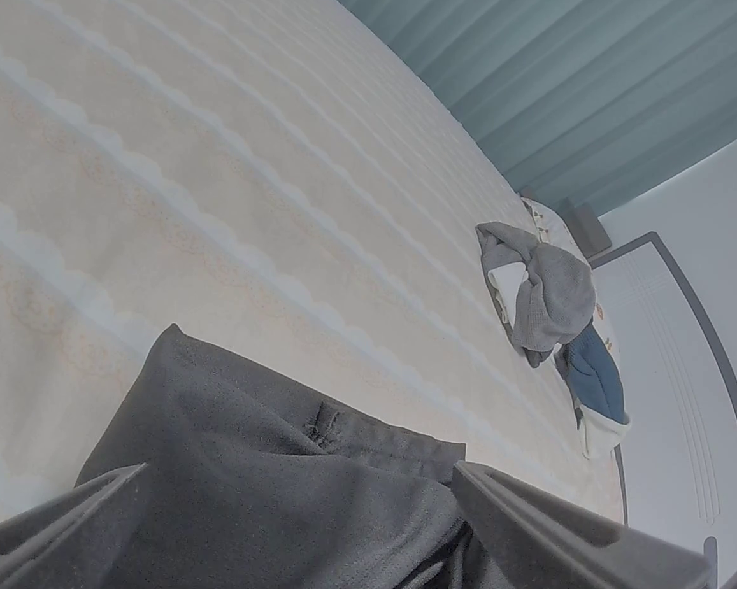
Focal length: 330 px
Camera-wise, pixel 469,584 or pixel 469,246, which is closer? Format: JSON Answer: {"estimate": "pixel 469,584"}
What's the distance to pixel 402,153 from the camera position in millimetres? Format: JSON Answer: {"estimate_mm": 461}
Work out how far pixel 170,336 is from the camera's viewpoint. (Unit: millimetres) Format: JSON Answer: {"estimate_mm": 125}
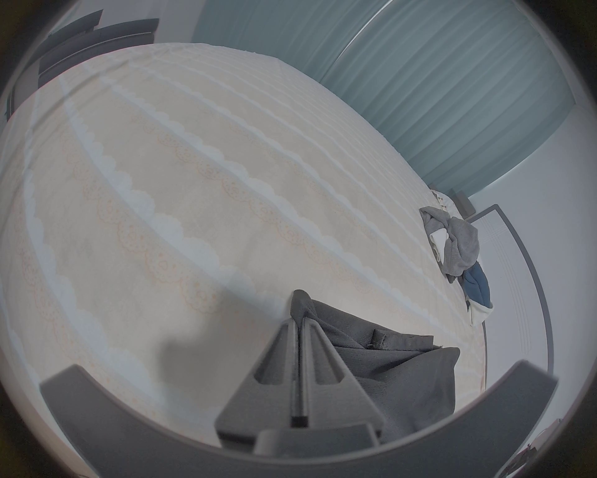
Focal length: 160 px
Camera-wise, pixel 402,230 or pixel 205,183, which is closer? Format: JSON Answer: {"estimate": "pixel 205,183"}
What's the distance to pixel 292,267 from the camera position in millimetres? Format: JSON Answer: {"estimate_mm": 123}
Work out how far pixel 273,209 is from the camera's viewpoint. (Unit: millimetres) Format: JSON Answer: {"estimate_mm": 137}
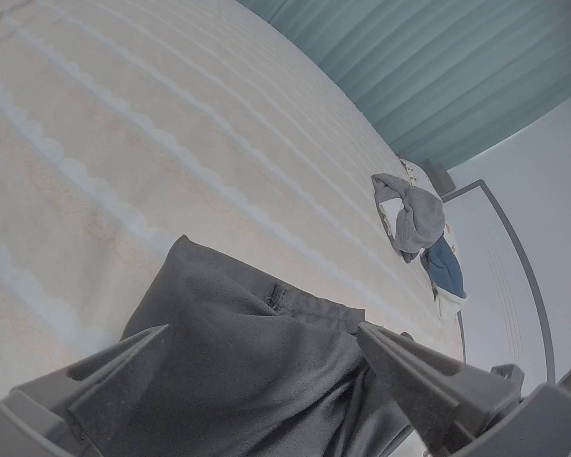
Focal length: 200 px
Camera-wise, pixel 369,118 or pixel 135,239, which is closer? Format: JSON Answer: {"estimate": "pixel 135,239"}
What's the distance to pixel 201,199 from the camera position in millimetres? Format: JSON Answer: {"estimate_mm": 163}
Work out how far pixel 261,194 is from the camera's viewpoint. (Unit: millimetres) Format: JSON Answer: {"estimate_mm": 215}
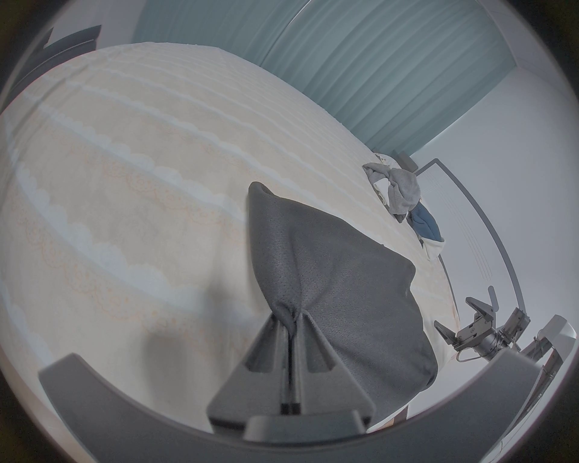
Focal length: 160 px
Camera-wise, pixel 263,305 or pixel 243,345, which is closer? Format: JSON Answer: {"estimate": "pixel 243,345"}
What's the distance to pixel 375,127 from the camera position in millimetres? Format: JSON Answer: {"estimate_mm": 1188}
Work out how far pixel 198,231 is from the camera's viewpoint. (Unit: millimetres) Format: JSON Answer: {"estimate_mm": 101}
